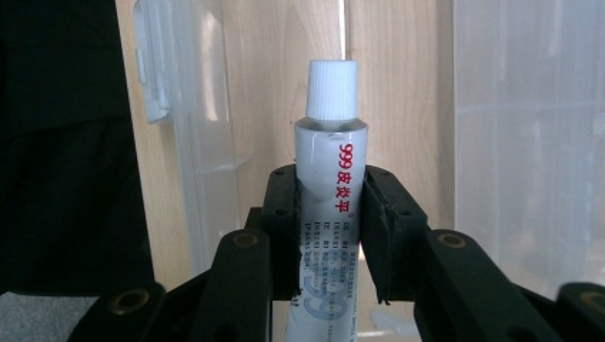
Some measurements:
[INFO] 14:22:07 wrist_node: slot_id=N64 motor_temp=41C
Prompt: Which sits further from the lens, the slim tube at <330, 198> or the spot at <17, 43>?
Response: In terms of distance to the camera, between the spot at <17, 43> and the slim tube at <330, 198> the larger belongs to the spot at <17, 43>.

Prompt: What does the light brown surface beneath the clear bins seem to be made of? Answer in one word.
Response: Wood

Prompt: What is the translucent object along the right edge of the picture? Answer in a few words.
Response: A clear plastic container

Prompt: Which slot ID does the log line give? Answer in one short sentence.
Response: The slot ID in the log line is N64.

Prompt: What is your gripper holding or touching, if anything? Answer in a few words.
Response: A white tube with red lettering

